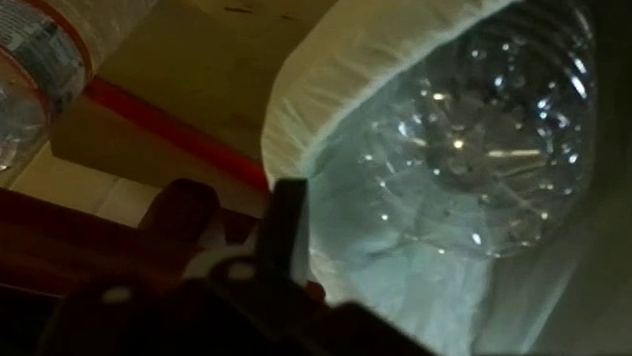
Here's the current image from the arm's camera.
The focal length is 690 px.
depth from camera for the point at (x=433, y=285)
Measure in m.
The camera sees the point at (x=433, y=285) at a depth of 0.211 m.
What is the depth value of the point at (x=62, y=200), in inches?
The point at (x=62, y=200) lies at roughly 22.2 in from the camera.
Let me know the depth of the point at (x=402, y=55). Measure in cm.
The distance between the lens and the point at (x=402, y=55) is 14.9 cm.
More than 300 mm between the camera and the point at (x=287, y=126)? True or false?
false
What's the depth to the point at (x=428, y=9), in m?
From the lens, the point at (x=428, y=9) is about 0.140 m away.
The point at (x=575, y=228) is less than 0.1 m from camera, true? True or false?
false
